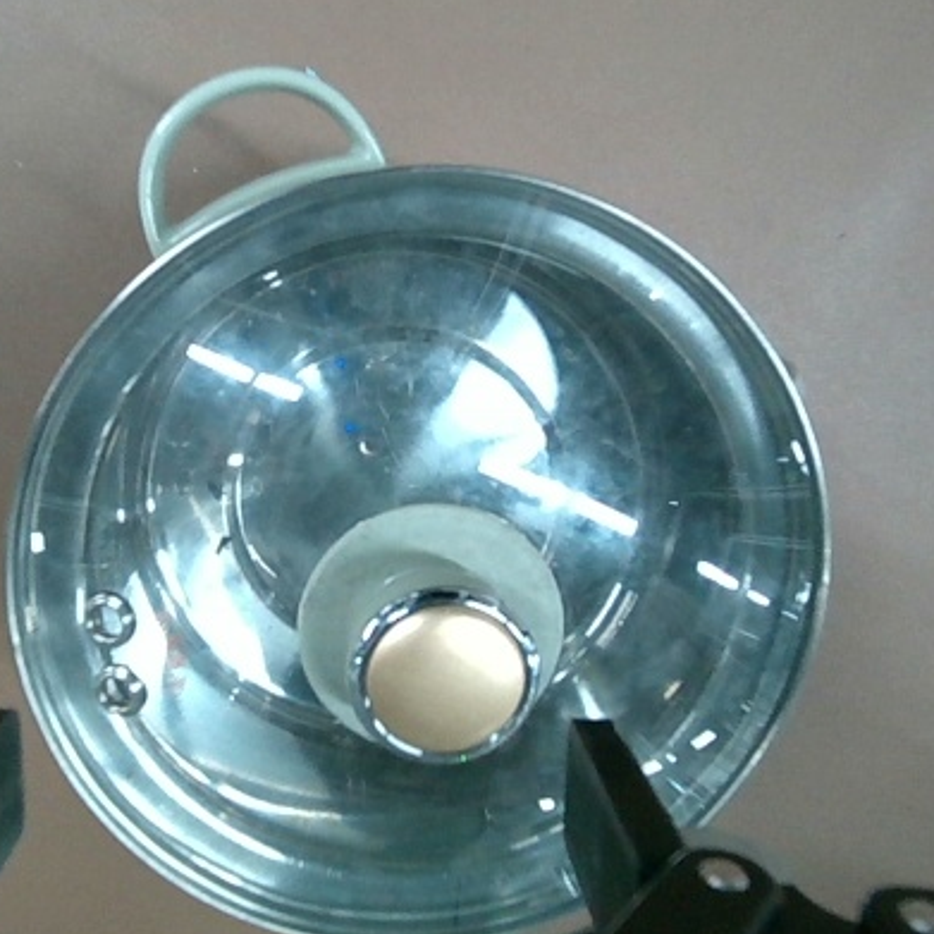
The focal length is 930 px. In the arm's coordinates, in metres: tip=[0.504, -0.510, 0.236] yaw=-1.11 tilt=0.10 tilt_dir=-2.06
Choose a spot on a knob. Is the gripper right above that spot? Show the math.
Knob: at (445, 674)
Where the gripper would land: (297, 620)
Gap right in the picture: about 0.034 m
Gap up in the picture: about -0.007 m
Picture right, in the arm's axes = (cos(yaw), sin(yaw)) = (cos(-1.11), sin(-1.11)) = (0.445, -0.896)
Picture up, in the arm's axes = (-sin(yaw), cos(yaw)) = (0.896, 0.445)
Move = gap right * picture right + gap up * picture up = 0.034 * (0.445, -0.896) + (-0.007) * (0.896, 0.445) = (0.009, -0.034) m
New position = tip + move = (0.504, -0.510) + (0.009, -0.034) = (0.513, -0.544) m
Length of the move = sqrt(0.009^2 + (-0.034)^2) = 0.035 m
Lined up (within 0.02 m)? 0.035 >= 0.02, so no
